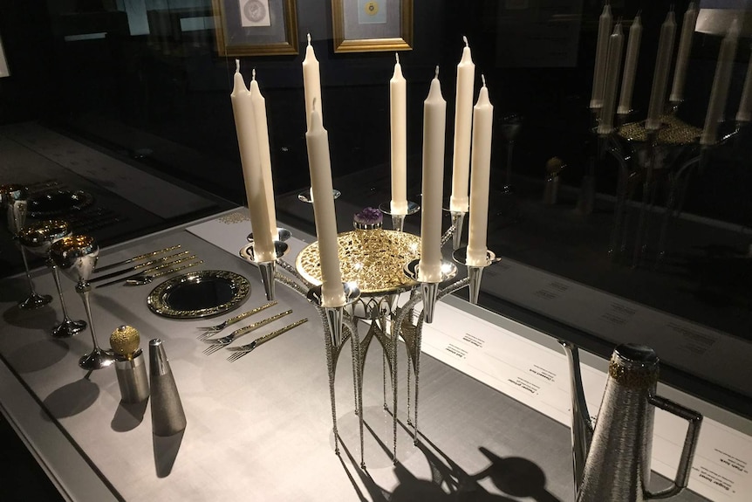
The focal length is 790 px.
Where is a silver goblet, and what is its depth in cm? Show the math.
Pixel: (81, 272)
Edge pixels: (71, 237), (99, 368)
Span in pixels = sqrt((99 - 71)**2 + (368 - 237)**2) = 134 px
True span ~ 21.9 cm
Distance from the camera = focal length * true span / span in pixels = 790 * 21.9 / 134 = 129.1 cm
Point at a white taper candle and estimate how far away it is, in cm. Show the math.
Pixel: (432, 183)
Edge pixels: (430, 281), (437, 66)
Span in pixels = sqrt((437 - 430)**2 + (281 - 66)**2) = 215 px
True span ~ 23.7 cm
Distance from the camera = focal length * true span / span in pixels = 790 * 23.7 / 215 = 87.1 cm
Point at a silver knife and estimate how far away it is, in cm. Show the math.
Pixel: (138, 266)
Edge pixels: (89, 281), (189, 251)
Span in pixels = sqrt((189 - 89)**2 + (281 - 251)**2) = 104 px
True span ~ 21.7 cm
Distance from the camera = focal length * true span / span in pixels = 790 * 21.7 / 104 = 164.8 cm
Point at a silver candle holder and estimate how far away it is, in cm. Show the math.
Pixel: (374, 306)
Edge pixels: (382, 209), (395, 461)
Span in pixels = sqrt((395 - 382)**2 + (461 - 209)**2) = 252 px
True span ~ 32.1 cm
Distance from the camera = focal length * true span / span in pixels = 790 * 32.1 / 252 = 100.6 cm
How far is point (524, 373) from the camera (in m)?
1.26
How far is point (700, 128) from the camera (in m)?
1.11
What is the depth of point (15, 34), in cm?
150.8
